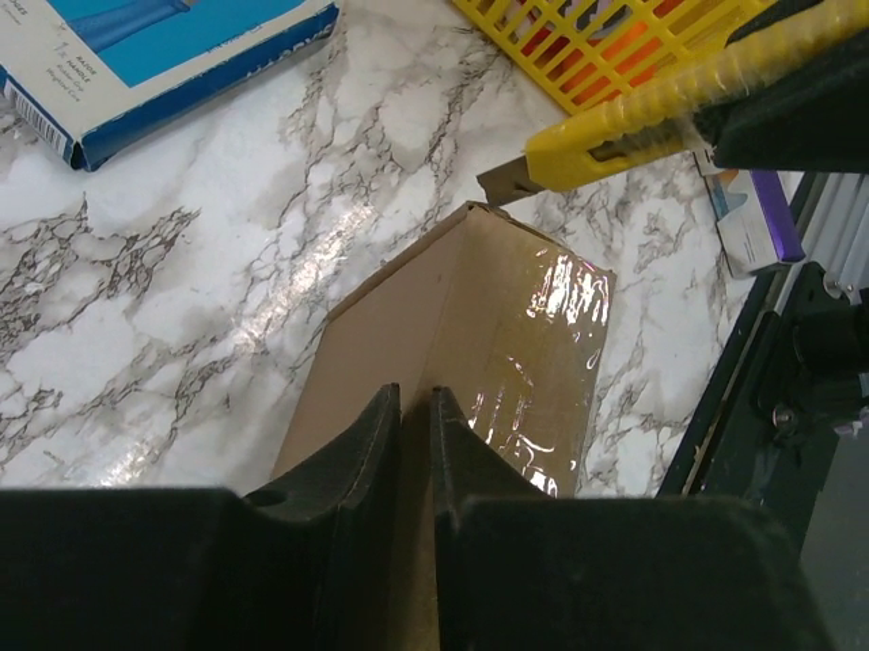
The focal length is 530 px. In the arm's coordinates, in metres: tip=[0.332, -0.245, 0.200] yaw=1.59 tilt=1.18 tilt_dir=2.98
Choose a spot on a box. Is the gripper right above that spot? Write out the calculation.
Box: pixel (98, 73)
Spot straight below the gripper: (415, 398)
Gap right in the image ≈ -0.126 m
Gap up in the image ≈ 0.186 m
Image right, in the arm's axes = (cos(yaw), sin(yaw)) = (cos(1.59), sin(1.59)) = (-0.019, 1.000)
Image up, in the arm's axes = (-sin(yaw), cos(yaw)) = (-1.000, -0.019)
Move = gap right × image right + gap up × image up = -0.126 × (-0.019, 1.000) + 0.186 × (-1.000, -0.019) = (-0.184, -0.130) m
Goal = tip + move = (0.332, -0.245) + (-0.184, -0.130) = (0.148, -0.375) m
Length of the move = √((-0.184)² + (-0.130)²) = 0.225 m
Lined up (within 0.02 m)? 0.225 ≥ 0.02, so no
